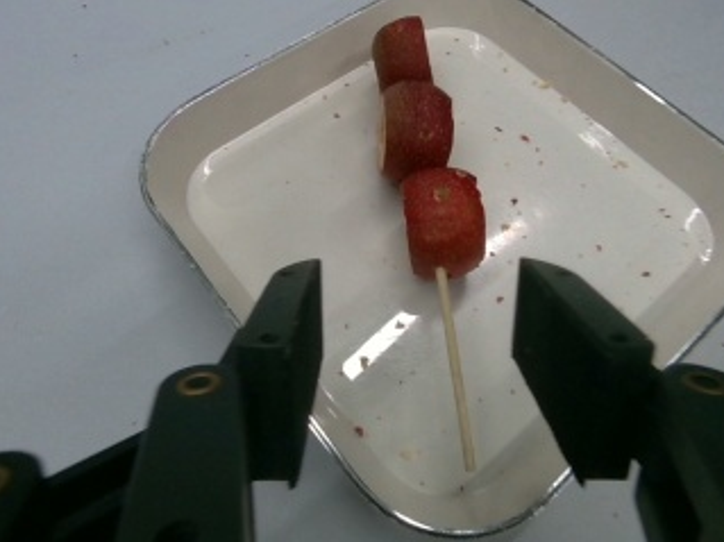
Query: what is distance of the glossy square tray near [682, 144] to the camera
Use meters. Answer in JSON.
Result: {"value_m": 0.158}
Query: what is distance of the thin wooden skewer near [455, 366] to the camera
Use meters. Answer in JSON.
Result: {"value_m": 0.127}
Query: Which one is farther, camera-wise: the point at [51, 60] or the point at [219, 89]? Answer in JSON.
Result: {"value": "point at [51, 60]"}
